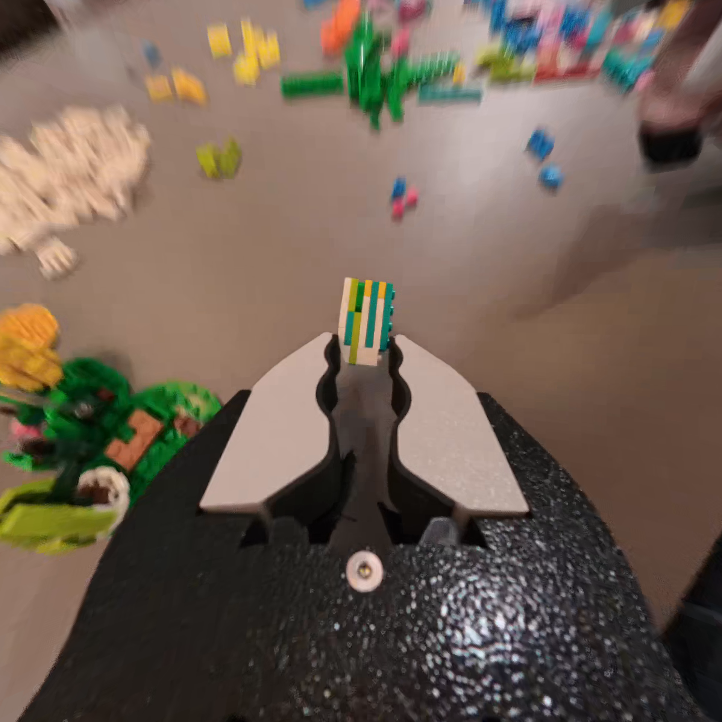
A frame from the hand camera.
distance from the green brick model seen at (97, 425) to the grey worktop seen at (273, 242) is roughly 14 centimetres
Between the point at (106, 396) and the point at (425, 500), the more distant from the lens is the point at (106, 396).
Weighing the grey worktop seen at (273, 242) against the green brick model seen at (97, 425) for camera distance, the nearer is the green brick model.
